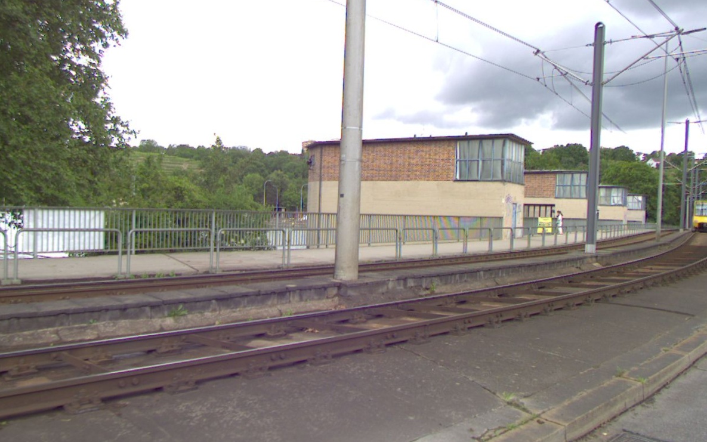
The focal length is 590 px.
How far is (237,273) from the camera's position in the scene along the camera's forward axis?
459 inches

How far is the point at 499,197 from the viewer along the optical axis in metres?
33.9

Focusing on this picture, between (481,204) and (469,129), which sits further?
(469,129)

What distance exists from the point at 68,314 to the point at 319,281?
3915 millimetres

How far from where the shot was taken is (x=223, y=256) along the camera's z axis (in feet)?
50.1

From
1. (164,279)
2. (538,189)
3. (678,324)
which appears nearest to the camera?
(678,324)

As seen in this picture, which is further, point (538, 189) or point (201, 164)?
point (538, 189)

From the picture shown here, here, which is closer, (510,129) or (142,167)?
(142,167)

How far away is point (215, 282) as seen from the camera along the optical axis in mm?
9525

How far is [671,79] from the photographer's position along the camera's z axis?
31.2 metres

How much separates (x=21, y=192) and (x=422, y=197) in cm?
2179

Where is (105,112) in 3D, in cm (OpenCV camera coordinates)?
(-1297, -549, 2960)

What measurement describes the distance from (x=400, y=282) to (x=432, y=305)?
7.32 feet

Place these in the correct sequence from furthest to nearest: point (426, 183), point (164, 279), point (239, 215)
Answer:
1. point (426, 183)
2. point (239, 215)
3. point (164, 279)

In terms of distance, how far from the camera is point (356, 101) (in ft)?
32.2

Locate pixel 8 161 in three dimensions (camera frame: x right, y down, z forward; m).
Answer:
(-13.72, -2.28, 21.94)

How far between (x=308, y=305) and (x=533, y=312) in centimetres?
308

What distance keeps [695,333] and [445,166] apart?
27.3 m

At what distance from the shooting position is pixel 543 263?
15.2 meters

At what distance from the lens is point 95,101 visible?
3352 centimetres

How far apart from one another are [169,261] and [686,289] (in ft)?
34.7

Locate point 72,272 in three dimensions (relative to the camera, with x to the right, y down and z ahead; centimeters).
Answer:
(-557, 99, 1114)

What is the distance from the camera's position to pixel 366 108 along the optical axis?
9993mm
